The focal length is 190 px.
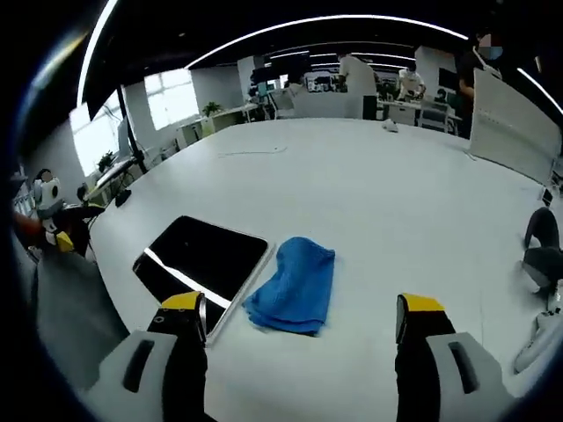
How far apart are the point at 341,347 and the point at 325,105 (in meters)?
1.296

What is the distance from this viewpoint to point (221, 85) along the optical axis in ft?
14.090

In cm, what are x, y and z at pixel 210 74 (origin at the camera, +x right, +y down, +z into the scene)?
(-240.7, -410.7, 389.9)

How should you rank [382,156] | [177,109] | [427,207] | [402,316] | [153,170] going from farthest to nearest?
[177,109] > [153,170] > [382,156] > [427,207] > [402,316]

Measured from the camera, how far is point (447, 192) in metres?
0.294

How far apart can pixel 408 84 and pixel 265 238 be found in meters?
3.778

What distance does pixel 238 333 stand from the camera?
6.03 inches

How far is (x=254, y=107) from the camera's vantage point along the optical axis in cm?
346.6

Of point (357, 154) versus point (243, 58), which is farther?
point (243, 58)

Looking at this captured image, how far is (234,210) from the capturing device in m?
0.327

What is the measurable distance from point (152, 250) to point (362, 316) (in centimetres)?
33.9

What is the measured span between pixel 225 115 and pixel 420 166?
418.7 centimetres

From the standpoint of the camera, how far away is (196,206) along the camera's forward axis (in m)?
0.361

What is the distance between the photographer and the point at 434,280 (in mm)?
164

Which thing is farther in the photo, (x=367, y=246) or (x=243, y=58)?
(x=243, y=58)

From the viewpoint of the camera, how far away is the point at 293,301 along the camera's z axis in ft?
0.540

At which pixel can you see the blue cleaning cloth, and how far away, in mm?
(292, 284), 172 mm

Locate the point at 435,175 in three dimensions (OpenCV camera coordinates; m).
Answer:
(0.362, -0.096, 0.355)

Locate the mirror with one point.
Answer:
(201,261)
